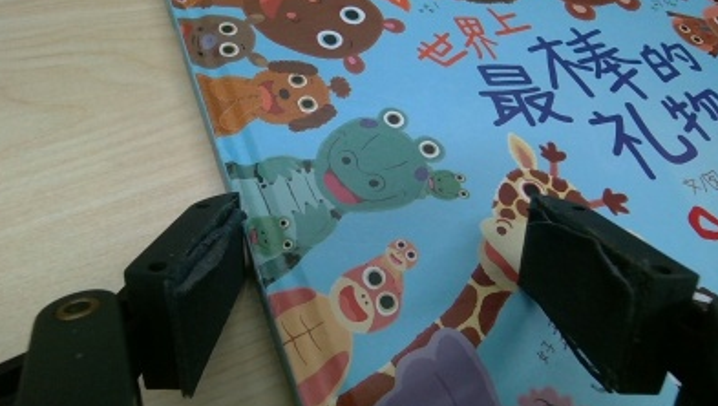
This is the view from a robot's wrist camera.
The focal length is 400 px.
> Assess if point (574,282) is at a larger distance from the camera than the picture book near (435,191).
no
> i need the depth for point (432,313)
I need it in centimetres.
9.0 centimetres
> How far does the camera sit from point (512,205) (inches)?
4.2 inches
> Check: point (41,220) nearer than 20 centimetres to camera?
yes
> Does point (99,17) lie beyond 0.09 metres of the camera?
yes
